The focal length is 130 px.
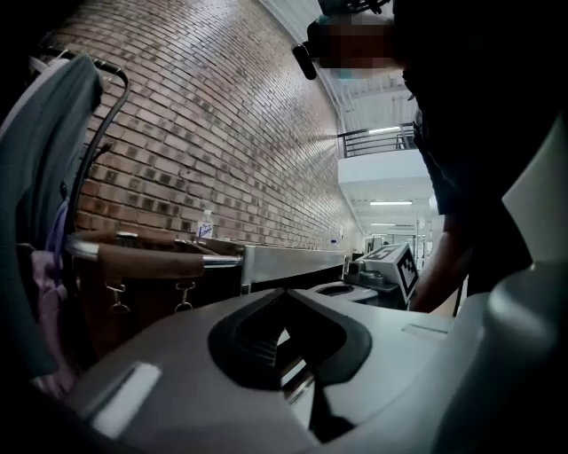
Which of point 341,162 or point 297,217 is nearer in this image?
point 297,217

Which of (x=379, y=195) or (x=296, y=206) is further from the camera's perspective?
(x=379, y=195)

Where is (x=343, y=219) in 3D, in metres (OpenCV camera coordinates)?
(1.469, -0.162, 3.165)

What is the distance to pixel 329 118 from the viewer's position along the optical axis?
2502 millimetres

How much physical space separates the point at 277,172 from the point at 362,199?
3.301m

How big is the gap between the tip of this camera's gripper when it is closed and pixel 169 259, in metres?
0.178

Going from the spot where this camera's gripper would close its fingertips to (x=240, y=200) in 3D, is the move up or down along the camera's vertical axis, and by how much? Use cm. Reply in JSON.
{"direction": "up", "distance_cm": 20.8}

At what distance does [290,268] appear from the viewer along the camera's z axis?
36.2 centimetres

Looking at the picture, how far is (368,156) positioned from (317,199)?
1837 millimetres

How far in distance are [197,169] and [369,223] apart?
5.792 m

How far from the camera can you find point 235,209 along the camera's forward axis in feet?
2.502

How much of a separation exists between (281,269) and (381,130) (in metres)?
4.022

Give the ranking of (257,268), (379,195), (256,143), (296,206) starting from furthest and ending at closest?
(379,195), (296,206), (256,143), (257,268)

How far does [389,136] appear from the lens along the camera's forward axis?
234.8 centimetres

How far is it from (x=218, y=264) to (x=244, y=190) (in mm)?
674

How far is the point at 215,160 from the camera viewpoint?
63.7 centimetres

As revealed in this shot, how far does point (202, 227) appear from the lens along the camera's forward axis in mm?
525

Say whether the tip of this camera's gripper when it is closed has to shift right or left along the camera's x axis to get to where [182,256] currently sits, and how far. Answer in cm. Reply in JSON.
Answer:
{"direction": "left", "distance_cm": 16.2}

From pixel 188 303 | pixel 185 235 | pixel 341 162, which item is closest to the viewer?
pixel 188 303

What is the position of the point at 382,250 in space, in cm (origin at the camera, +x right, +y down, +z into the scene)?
(15.8, 4.0, 18.6)

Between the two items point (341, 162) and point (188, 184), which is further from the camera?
point (341, 162)

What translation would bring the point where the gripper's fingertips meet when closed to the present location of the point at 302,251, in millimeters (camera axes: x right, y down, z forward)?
(48, 25, 295)

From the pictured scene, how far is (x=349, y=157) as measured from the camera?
2.645 metres

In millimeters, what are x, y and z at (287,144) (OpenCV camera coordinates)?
(32, -784, 1179)

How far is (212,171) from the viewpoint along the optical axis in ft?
2.073

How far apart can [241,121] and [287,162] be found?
557mm

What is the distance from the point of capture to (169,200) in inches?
18.54
